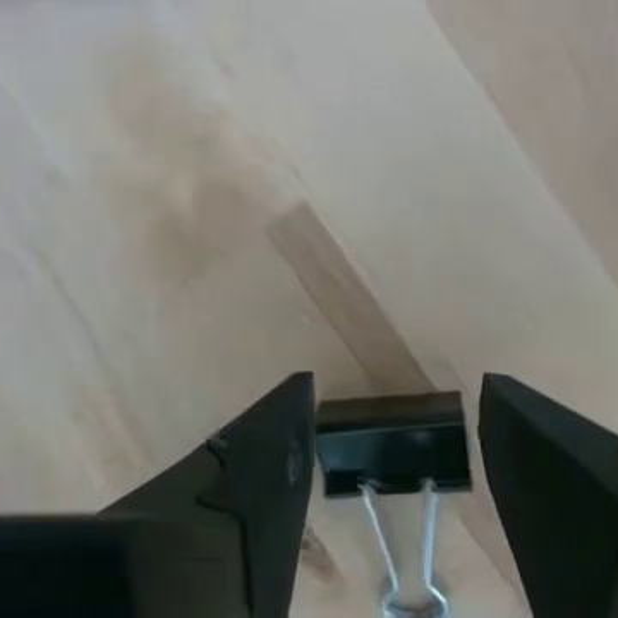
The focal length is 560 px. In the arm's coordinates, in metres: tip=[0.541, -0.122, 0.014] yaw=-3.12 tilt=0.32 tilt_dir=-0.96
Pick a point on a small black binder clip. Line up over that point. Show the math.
Small black binder clip: pixel (392, 445)
Going straight down, the gripper lands at: (411, 389)
Offset right in the picture ≈ -0.003 m
Offset up in the picture ≈ -0.010 m
Picture right, in the arm's axes = (cos(yaw), sin(yaw)) = (cos(-3.12), sin(-3.12)) = (-1.000, -0.022)
Picture up, in the arm's axes = (-sin(yaw), cos(yaw)) = (0.022, -1.000)
Move = offset right * picture right + offset up * picture up = -0.003 * (-1.000, -0.022) + (-0.010) * (0.022, -1.000) = (0.003, 0.010) m
New position = tip + move = (0.541, -0.122) + (0.003, 0.010) = (0.544, -0.112) m
Length of the move = sqrt(0.003^2 + 0.010^2) = 0.010 m
Lined up to begin with (within 0.02 m)? 0.010 < 0.02, so yes
